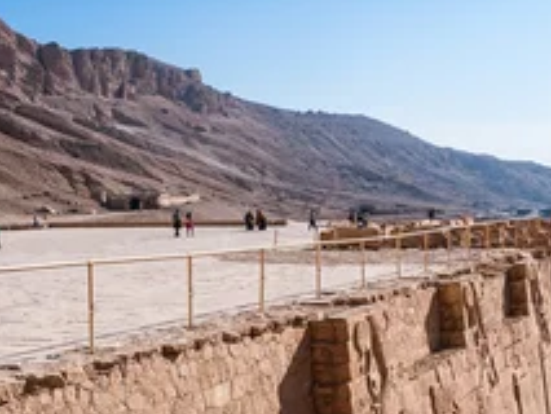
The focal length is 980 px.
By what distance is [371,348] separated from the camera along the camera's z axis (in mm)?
9644

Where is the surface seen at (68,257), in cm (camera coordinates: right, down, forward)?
(-428, 110, 2121)

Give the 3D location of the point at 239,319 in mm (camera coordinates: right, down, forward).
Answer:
(-328, 1072, 9293)

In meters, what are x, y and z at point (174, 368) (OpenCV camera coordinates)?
(-0.76, 1.25, 7.58)

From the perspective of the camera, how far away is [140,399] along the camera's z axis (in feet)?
23.6

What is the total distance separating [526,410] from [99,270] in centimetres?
742

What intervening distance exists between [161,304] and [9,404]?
5415mm

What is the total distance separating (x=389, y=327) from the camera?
419 inches

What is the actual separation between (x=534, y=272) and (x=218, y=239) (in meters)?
15.2

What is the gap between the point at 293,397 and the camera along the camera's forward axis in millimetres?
8991

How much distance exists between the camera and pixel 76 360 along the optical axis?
7.04 meters

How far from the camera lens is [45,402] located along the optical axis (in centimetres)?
639

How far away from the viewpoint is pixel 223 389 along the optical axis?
808 cm

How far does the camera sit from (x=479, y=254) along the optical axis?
60.2ft

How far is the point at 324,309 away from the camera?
1024 centimetres
